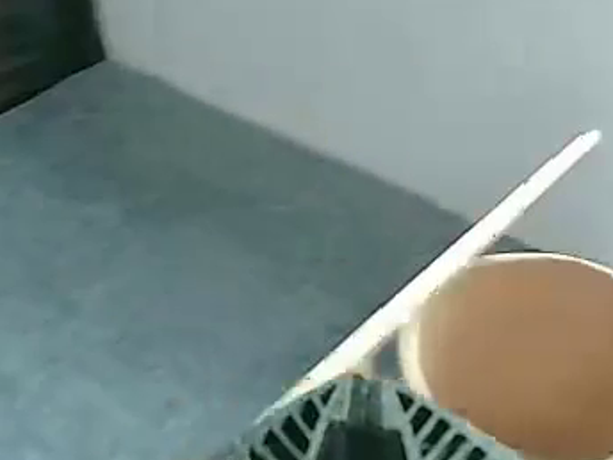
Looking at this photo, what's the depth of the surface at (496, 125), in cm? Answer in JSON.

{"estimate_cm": 48.6}

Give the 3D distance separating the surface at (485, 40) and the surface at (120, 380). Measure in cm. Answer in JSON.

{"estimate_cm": 28.1}

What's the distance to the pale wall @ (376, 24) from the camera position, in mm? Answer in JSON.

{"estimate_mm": 513}

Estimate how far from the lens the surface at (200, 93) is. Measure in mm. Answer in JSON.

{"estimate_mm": 687}

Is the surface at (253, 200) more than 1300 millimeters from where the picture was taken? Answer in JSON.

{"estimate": false}

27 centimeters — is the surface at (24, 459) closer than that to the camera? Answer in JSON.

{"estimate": false}

